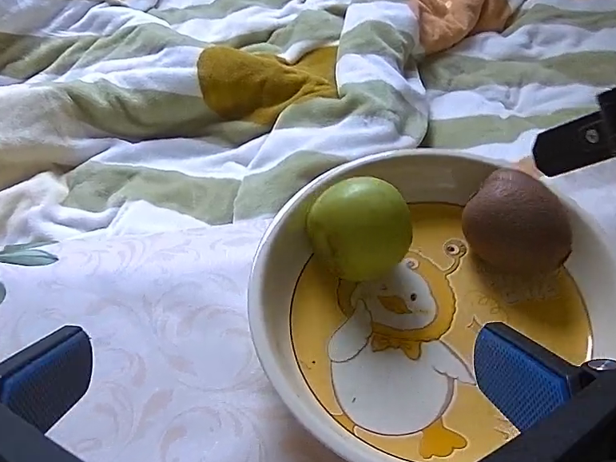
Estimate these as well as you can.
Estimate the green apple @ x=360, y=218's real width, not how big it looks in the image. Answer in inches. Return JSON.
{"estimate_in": 2.1}
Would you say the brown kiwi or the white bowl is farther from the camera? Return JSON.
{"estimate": "white bowl"}
